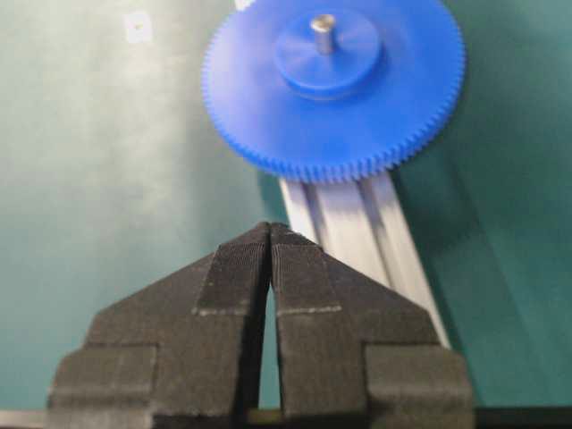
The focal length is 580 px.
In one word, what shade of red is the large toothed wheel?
Blue

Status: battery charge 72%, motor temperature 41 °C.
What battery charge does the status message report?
The reported battery charge is 72%.

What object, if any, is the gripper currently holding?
The gripper is not holding any object.

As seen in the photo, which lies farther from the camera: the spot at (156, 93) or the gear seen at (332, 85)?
The spot at (156, 93).

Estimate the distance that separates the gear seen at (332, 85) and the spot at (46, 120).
0.219 meters.

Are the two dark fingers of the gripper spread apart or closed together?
Closed together

